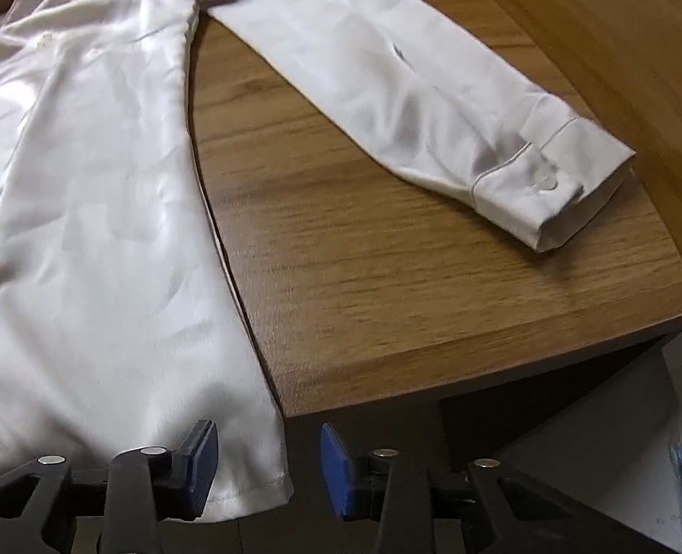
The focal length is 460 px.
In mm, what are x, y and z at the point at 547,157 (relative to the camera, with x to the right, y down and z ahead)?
(97, -56, 199)

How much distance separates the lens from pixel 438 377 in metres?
0.168

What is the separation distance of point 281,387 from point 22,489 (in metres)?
0.112

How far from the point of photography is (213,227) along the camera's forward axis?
0.698 feet

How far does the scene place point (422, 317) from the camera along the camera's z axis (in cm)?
18.1

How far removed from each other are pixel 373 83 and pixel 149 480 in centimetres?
21.7

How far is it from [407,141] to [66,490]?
0.194 meters

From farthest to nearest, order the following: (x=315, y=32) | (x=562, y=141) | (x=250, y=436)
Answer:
(x=315, y=32) > (x=562, y=141) > (x=250, y=436)

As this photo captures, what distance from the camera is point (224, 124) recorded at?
0.249 m

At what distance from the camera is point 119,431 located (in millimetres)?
161

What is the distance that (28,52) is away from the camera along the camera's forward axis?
1.122 ft

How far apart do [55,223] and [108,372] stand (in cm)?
10.3

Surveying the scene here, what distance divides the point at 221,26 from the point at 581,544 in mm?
366

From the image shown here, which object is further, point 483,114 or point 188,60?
point 188,60

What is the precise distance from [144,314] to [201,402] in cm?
5.1

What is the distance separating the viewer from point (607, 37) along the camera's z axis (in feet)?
0.659

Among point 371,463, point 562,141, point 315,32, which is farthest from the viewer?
point 315,32

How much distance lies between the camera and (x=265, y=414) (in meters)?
0.162

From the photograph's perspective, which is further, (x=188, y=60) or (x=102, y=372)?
(x=188, y=60)

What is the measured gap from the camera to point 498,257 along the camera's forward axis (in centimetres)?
19.2

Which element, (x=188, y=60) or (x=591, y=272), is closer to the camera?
(x=591, y=272)

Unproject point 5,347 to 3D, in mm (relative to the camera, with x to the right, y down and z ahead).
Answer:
(-161, 32, 182)

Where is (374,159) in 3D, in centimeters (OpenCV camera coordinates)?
(1.7, -5.7, 22.4)
